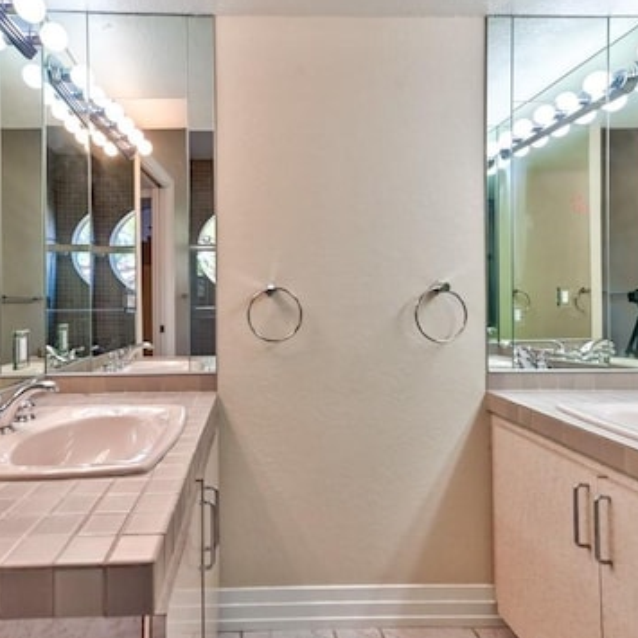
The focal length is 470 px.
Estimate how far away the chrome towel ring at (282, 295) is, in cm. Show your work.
Endpoints: (273, 284), (273, 344)
Real span ~ 22.2 cm
Span in the image = 344 - 284 = 60 px
Distance = focal length * real span / span in the image = 470 * 22.2 / 60 = 173.9 cm
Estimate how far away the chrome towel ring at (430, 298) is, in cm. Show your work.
Endpoints: (440, 281), (440, 344)
Real span ~ 23.5 cm
Span in the image = 344 - 281 = 63 px
Distance = focal length * real span / span in the image = 470 * 23.5 / 63 = 175.3 cm
